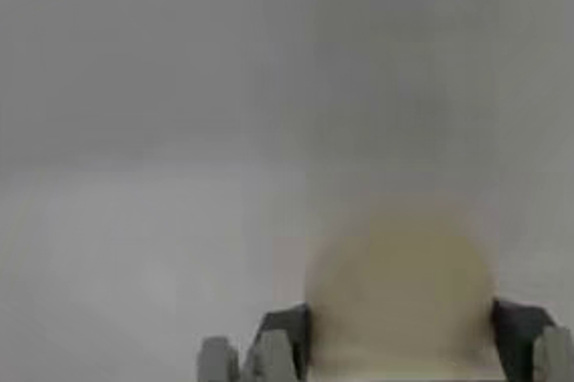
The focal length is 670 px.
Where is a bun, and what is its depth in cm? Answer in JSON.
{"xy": [401, 290], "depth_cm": 22.5}
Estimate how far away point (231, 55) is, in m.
0.237
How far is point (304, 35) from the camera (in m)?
0.242
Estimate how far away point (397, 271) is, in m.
0.227
